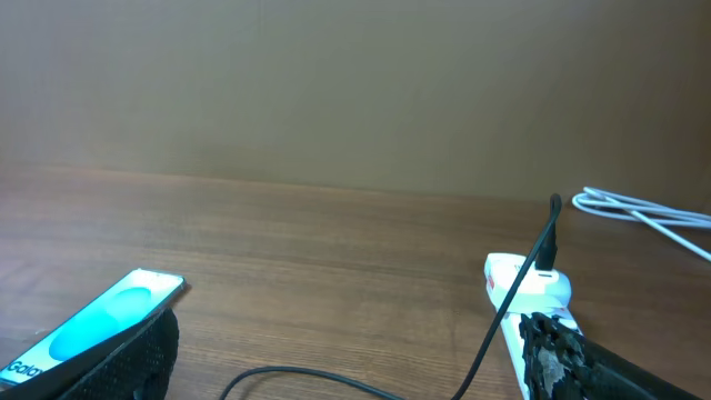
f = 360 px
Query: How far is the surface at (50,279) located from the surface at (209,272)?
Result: 16.8cm
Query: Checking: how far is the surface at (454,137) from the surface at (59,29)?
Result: 66.8cm
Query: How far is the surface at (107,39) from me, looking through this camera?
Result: 58.0cm
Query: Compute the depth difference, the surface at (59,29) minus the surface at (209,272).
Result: 17.2cm
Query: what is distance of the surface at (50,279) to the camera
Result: 38.9cm
